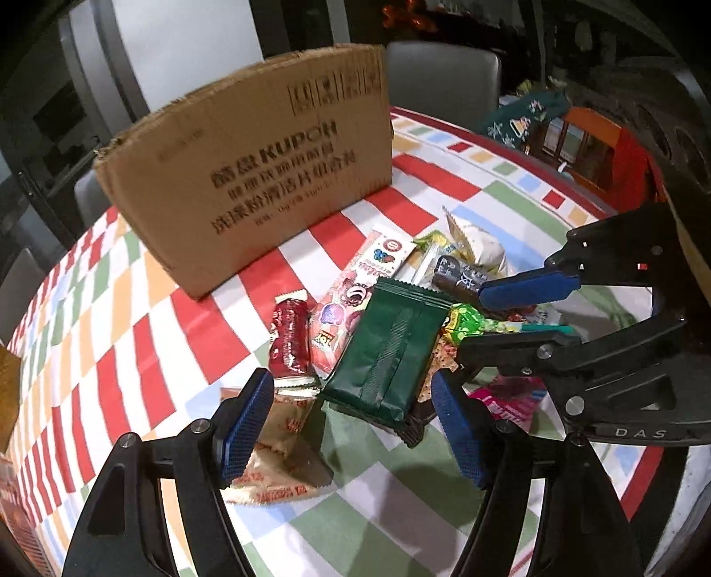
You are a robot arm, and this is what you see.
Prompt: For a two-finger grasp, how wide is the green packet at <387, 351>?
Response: Somewhere near 4.5 centimetres.

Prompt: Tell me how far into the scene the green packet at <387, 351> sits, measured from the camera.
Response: Roughly 14.9 centimetres.

